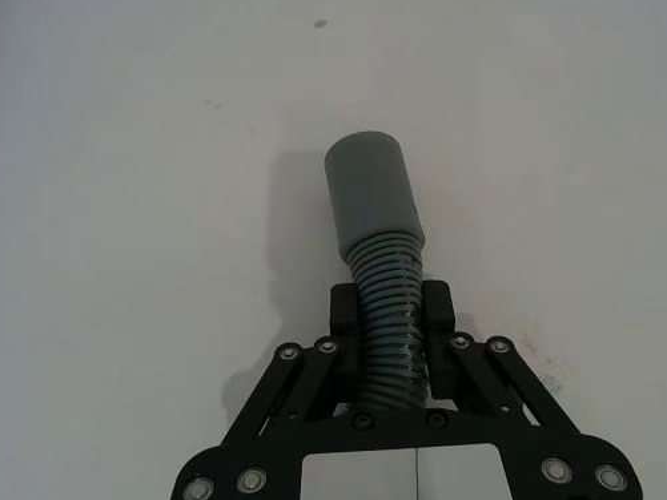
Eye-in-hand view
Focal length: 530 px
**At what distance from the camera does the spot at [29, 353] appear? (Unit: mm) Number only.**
180

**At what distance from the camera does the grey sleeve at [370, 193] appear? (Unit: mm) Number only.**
173

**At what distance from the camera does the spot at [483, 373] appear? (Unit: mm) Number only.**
140

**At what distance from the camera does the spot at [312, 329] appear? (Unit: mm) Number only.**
176

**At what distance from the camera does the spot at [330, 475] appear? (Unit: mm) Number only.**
108

